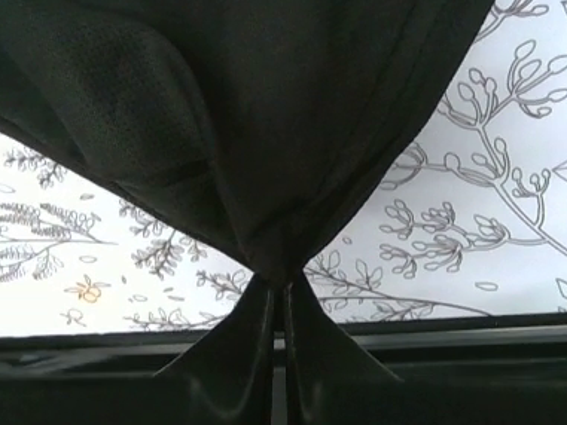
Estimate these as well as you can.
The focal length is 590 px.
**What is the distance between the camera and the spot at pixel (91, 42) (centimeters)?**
It's about 16.1 centimeters away.

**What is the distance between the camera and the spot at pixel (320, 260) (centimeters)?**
It's about 19.2 centimeters away.

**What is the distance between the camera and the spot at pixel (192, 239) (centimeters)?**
It's about 19.6 centimeters away.

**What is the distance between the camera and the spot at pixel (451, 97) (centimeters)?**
It's about 15.5 centimeters away.

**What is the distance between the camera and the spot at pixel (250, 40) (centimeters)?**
It's about 15.7 centimeters away.

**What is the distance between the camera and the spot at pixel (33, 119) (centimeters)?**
It's about 17.4 centimeters away.

